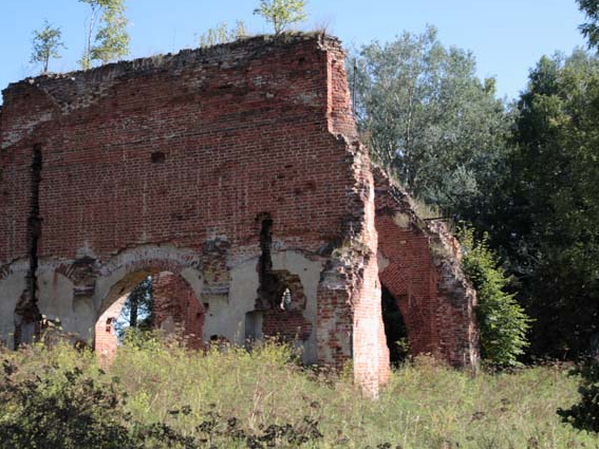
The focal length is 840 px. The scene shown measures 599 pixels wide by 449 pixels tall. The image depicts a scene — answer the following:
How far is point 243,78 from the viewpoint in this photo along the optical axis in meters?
13.4

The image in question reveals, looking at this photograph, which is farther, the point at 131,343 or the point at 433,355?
the point at 433,355

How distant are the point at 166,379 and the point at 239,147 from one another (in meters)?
4.99

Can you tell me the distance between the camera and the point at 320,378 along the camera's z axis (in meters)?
11.1

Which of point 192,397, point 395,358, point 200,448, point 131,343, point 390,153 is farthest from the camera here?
point 390,153

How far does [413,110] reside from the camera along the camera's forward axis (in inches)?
1320

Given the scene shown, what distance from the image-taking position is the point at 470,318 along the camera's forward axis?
1707 centimetres

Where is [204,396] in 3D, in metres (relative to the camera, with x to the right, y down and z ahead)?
(-1.01, 1.83, 8.88)

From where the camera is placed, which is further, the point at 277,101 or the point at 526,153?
the point at 526,153

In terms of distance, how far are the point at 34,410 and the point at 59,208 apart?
334 inches

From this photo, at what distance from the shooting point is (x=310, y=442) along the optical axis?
24.1 feet

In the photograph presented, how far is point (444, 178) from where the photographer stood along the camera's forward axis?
100 feet

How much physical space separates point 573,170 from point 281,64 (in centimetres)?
982

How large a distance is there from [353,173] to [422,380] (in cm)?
336

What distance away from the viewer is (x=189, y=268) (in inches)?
524

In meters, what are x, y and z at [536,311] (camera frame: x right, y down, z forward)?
(6.68, 2.45, 24.16)

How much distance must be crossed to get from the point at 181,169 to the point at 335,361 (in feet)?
13.6

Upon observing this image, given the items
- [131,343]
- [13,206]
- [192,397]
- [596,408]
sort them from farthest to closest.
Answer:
[13,206] > [131,343] > [192,397] > [596,408]

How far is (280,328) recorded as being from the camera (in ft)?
41.4

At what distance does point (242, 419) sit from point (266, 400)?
84 centimetres

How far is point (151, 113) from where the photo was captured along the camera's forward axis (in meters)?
14.0

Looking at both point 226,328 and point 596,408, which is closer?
point 596,408

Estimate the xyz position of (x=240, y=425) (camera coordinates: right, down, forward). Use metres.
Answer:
(-0.54, 1.82, 7.60)
